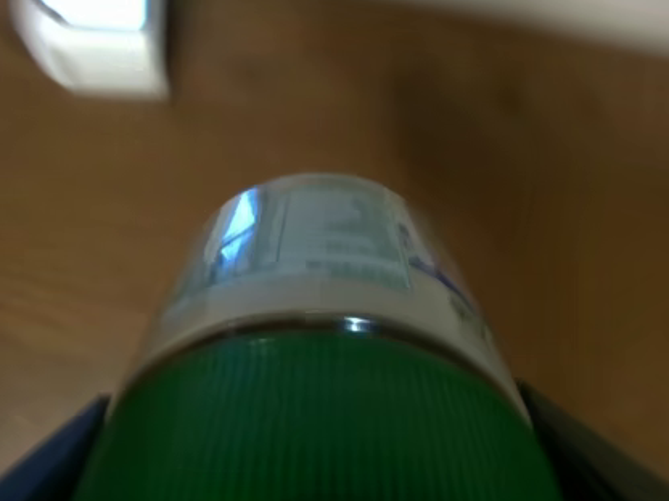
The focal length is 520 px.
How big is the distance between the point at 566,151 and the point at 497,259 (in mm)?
119

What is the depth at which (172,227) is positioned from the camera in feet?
1.33

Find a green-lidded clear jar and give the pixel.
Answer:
[309,259]

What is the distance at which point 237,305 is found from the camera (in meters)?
0.08

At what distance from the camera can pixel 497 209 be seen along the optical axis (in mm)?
449

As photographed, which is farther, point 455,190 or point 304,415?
point 455,190

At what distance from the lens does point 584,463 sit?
0.07m

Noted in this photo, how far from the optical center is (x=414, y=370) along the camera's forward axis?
7.0 cm

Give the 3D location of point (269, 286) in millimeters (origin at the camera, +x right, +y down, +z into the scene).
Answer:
(-10, 6, 80)

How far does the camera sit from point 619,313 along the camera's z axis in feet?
1.48

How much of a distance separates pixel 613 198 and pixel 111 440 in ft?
1.60

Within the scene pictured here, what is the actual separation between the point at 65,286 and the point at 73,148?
0.11 metres

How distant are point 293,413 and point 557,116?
0.48 metres

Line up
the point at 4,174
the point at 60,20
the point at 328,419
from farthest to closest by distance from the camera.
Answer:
the point at 4,174 > the point at 60,20 > the point at 328,419

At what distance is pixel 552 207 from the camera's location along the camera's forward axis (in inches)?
17.99

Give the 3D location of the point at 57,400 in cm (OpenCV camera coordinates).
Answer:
(-20.5, 11.1, 37.4)

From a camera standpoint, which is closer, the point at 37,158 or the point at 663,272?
the point at 37,158

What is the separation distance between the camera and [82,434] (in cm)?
7.3
